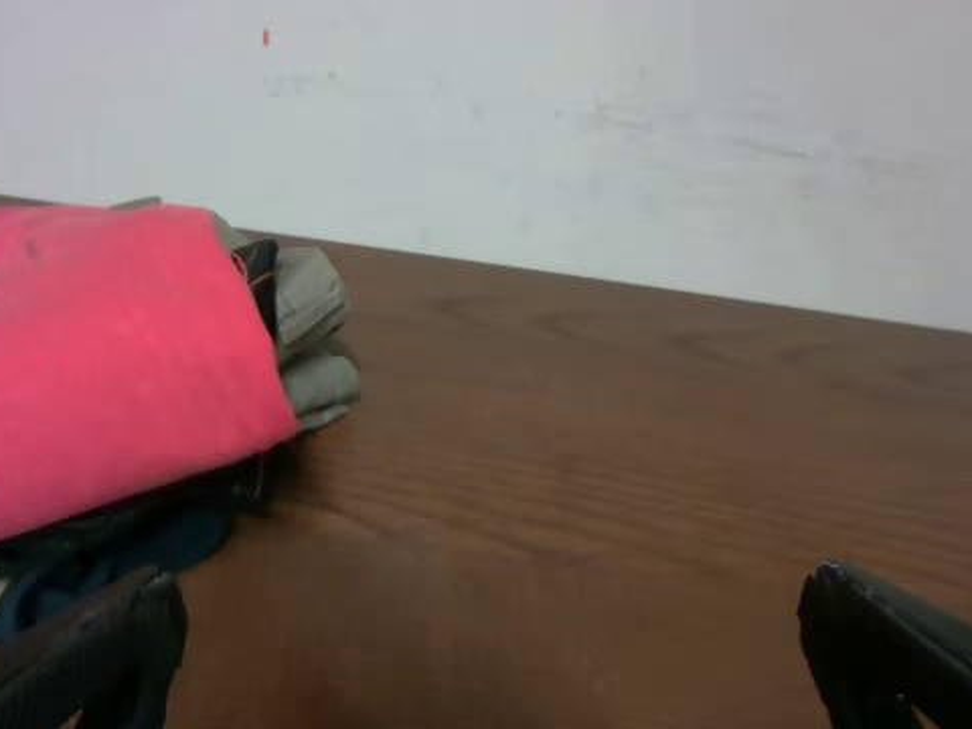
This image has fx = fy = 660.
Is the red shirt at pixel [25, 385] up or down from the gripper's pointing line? Down.
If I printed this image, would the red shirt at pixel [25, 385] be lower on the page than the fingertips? No.
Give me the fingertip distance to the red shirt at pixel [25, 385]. About 0.183m.
